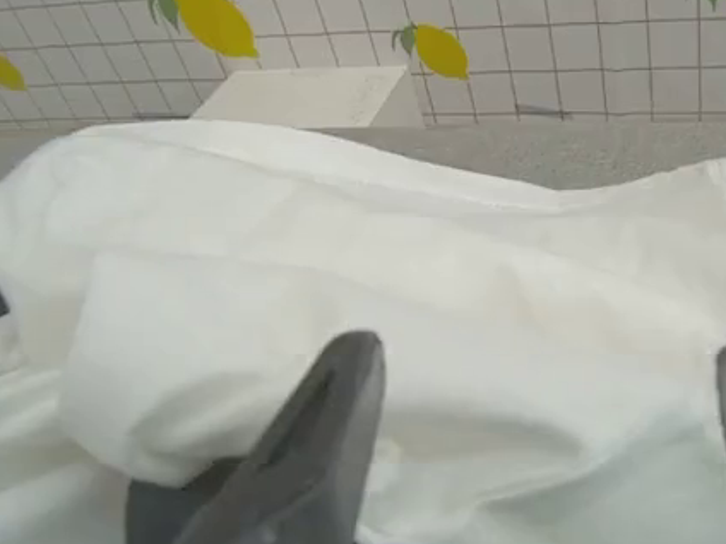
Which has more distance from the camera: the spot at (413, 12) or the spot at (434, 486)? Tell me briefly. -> The spot at (413, 12) lies farther out.
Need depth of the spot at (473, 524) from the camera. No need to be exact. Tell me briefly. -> It's roughly 17 centimeters from the lens.
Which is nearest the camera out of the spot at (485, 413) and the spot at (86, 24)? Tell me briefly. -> The spot at (485, 413) is closest.
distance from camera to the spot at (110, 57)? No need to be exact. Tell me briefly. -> About 109 centimeters from the camera.
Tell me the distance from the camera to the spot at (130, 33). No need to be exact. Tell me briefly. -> Looks like 105 centimeters.
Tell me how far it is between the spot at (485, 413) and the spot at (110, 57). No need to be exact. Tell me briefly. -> Best guess: 102 centimeters.
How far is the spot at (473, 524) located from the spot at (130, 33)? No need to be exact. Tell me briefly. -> The distance is about 98 centimeters.
